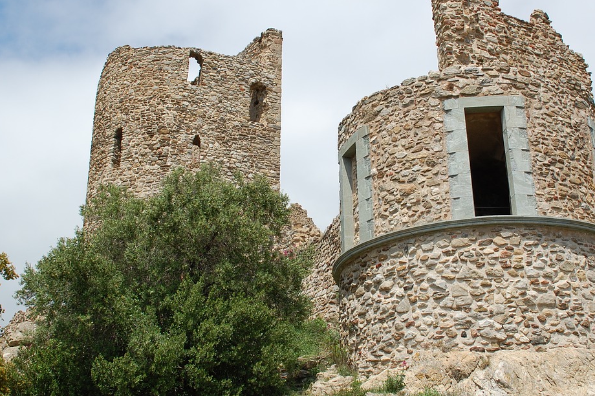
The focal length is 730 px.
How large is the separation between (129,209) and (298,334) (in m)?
4.69

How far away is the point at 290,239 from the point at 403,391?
1170cm

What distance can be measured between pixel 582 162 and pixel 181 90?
12.9 meters

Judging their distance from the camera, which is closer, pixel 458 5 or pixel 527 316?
pixel 527 316

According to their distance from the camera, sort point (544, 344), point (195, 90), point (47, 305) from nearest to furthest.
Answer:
1. point (544, 344)
2. point (47, 305)
3. point (195, 90)

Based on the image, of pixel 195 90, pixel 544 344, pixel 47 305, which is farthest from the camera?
pixel 195 90

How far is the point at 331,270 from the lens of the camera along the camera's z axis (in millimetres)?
19022

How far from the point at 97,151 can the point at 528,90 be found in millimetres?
13899

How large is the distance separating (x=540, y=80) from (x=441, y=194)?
297cm

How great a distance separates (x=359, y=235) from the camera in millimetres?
13050

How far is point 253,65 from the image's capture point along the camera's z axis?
77.4 feet

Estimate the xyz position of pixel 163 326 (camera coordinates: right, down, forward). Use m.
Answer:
(-2.33, 2.24, 12.92)

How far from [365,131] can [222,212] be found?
319cm

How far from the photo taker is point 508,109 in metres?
12.4

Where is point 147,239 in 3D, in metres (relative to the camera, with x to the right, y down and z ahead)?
(-2.85, 0.79, 13.97)

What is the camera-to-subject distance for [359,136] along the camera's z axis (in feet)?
44.2

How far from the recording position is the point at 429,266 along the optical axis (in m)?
11.6

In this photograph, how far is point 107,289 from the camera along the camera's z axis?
12.8 meters

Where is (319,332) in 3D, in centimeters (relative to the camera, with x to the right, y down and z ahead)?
(50, 307, 1684)

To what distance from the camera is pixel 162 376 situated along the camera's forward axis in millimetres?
11771

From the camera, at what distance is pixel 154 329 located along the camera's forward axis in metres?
12.2

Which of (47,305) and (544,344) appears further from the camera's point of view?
(47,305)

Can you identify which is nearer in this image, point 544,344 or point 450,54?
point 544,344
